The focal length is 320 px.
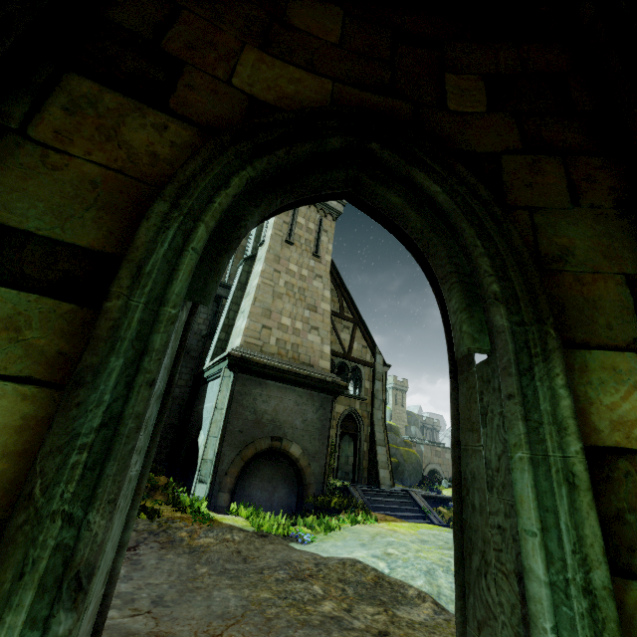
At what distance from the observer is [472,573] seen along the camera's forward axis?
1.48 metres

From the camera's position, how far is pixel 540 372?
1332 millimetres

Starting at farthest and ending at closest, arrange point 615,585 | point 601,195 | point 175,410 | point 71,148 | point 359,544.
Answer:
point 175,410, point 359,544, point 601,195, point 71,148, point 615,585

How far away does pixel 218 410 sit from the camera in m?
10.9

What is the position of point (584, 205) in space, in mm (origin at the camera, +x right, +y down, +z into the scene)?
(1411, -599, 1688)

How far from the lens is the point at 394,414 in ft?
187

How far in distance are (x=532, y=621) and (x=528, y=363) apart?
887 mm

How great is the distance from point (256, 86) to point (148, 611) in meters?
6.05

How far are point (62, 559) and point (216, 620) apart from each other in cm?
477

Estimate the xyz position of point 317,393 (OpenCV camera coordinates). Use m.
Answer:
(-0.06, 3.08, 13.07)

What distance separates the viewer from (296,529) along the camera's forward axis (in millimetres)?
9312

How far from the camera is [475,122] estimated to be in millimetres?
2006

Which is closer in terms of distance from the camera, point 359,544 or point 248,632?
point 248,632

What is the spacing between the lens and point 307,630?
14.0 feet

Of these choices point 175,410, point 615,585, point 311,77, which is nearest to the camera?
point 615,585

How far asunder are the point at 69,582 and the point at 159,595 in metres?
5.42

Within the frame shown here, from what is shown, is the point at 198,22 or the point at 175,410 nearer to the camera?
the point at 198,22

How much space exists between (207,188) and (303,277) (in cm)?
1403

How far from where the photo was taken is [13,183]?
1.11 m

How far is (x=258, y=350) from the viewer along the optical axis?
12.7 m

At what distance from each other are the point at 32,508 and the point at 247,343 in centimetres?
1188

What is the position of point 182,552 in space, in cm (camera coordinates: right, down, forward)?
(-280, 484, 657)

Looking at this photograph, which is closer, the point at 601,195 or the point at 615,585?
the point at 615,585
